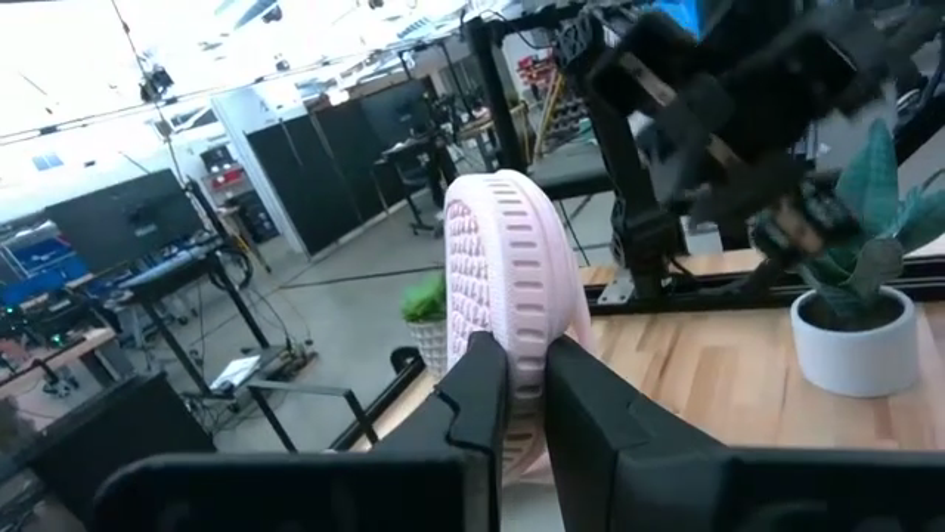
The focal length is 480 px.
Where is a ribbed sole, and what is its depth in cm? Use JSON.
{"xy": [495, 253], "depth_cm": 10.3}
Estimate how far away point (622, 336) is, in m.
0.716
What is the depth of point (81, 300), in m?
2.606
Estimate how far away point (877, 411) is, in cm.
44.9
